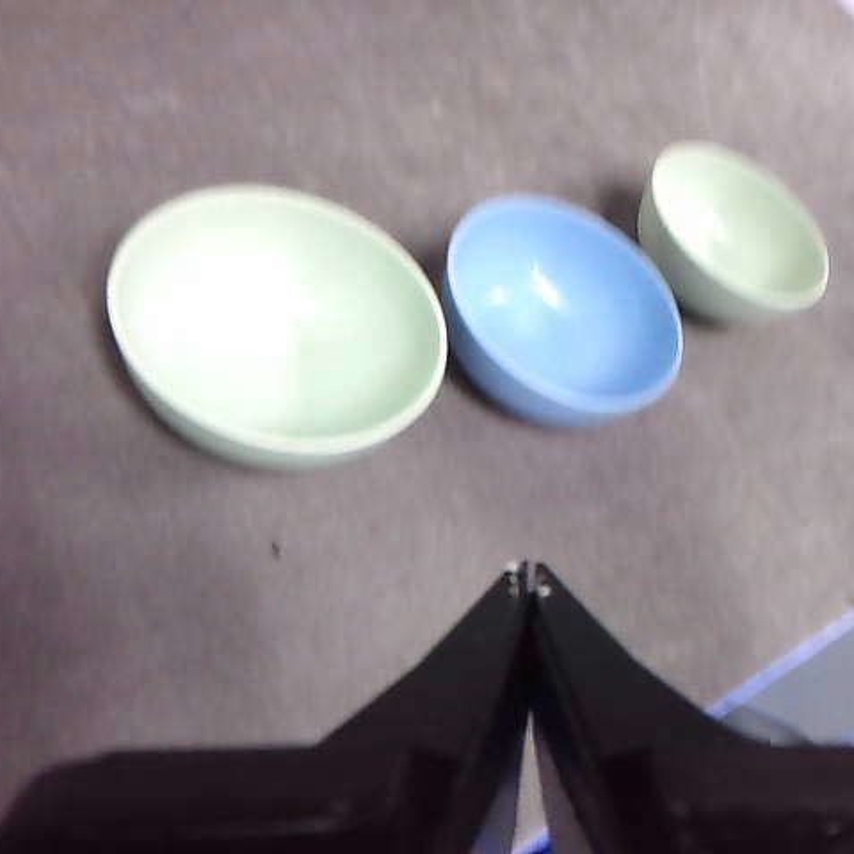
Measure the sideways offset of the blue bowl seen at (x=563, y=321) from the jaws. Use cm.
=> right 2.1
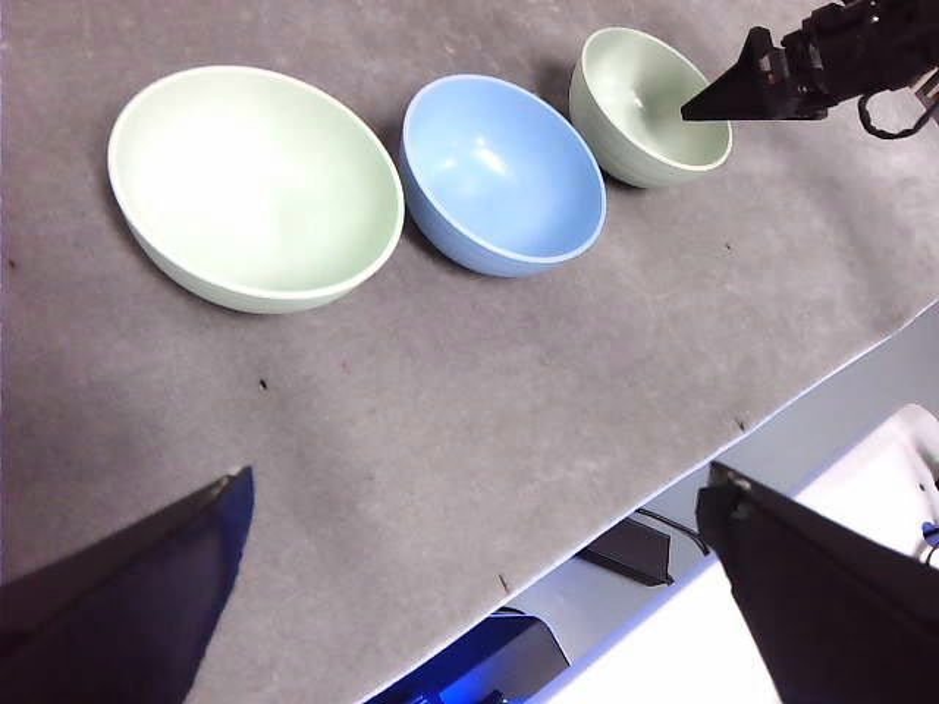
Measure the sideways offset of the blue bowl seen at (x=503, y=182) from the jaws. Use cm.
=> right 1.6
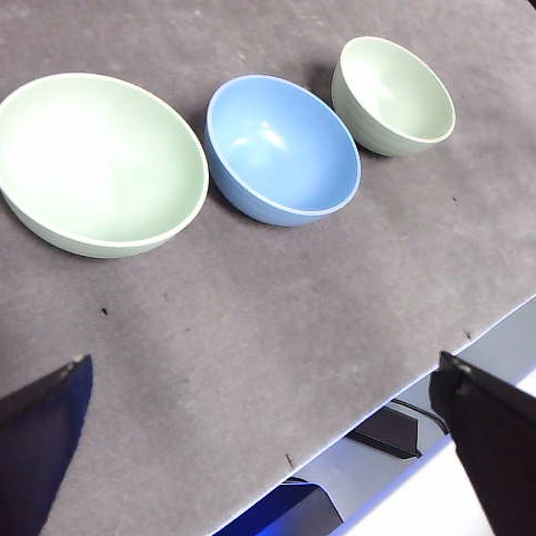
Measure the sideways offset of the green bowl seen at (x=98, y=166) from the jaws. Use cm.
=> left 12.5
